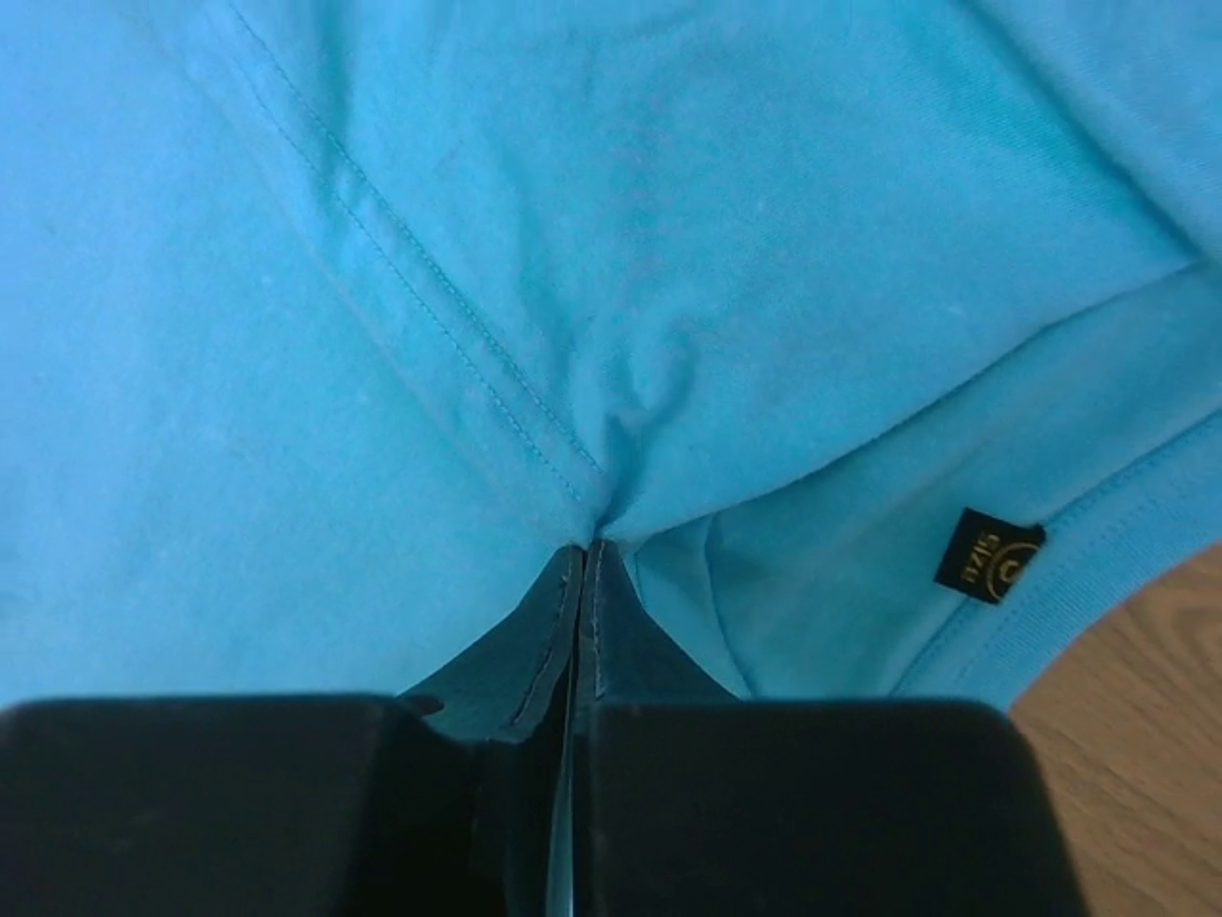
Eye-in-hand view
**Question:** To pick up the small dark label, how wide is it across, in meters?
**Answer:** 0.015 m

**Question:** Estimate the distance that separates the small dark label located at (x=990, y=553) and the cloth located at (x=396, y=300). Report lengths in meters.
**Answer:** 0.132 m

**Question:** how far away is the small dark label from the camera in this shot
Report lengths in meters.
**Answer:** 0.151 m

